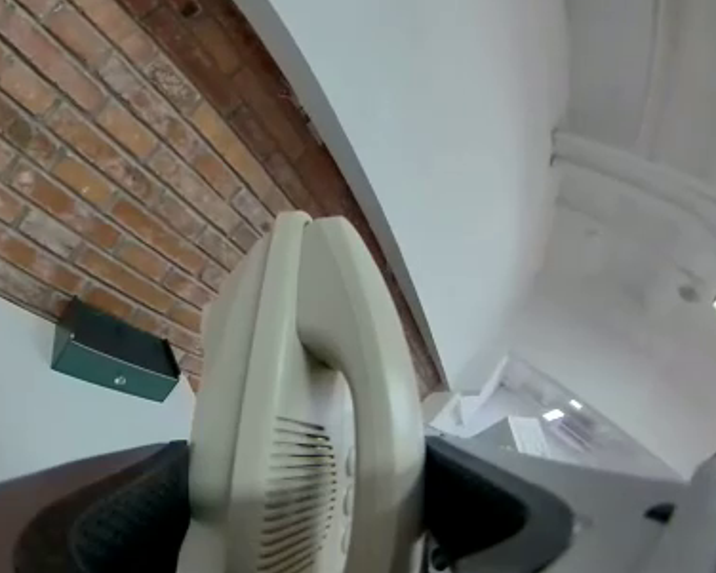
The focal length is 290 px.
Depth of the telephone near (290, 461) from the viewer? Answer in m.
0.080m.
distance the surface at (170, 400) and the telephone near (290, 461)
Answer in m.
0.626m.
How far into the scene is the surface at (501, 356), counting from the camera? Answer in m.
2.868m.
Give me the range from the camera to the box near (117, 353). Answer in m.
0.404m.
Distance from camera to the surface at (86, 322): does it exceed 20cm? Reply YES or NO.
YES.
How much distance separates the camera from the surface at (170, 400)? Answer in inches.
20.7in.
